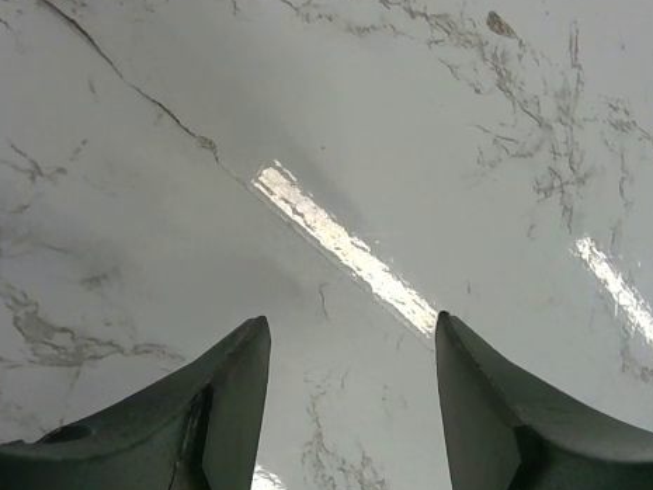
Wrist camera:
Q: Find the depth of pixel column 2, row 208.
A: 15.5 centimeters
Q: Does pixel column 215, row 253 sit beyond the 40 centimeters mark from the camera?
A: no
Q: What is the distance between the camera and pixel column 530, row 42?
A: 21.6 centimeters
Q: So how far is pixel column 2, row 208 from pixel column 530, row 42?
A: 19.4 centimeters
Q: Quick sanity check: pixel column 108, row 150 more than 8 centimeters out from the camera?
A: yes
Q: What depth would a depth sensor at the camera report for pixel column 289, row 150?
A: 18.4 centimeters
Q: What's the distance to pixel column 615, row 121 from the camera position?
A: 23.8 centimeters
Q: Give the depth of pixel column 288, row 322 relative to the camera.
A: 19.0 centimeters
